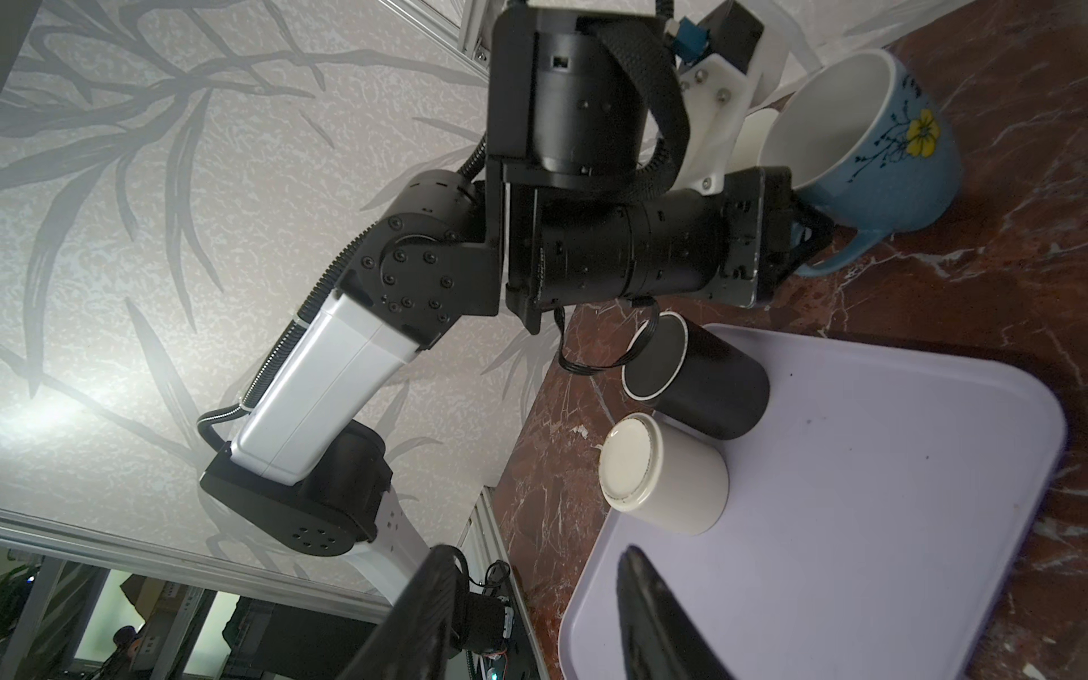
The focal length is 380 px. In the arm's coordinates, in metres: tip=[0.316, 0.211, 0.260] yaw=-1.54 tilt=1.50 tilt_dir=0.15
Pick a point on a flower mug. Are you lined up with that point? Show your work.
Flower mug: pixel (884, 147)
Where the gripper would land, going straight down: below the image
Gap right in the image ≈ 0.155 m
Gap up in the image ≈ 0.182 m
Image right, in the arm's axes = (cos(yaw), sin(yaw)) = (cos(-1.54), sin(-1.54)) = (0.031, -1.000)
Image up, in the arm's axes = (-sin(yaw), cos(yaw)) = (1.000, 0.031)
Move = gap right * image right + gap up * image up = 0.155 * (0.031, -1.000) + 0.182 * (1.000, 0.031) = (0.187, -0.149) m
New position = tip + move = (0.316, 0.211) + (0.187, -0.149) = (0.503, 0.062) m
Length of the move = sqrt(0.187^2 + (-0.149)^2) = 0.239 m
Lined up (within 0.02 m)? 0.239 >= 0.02, so no
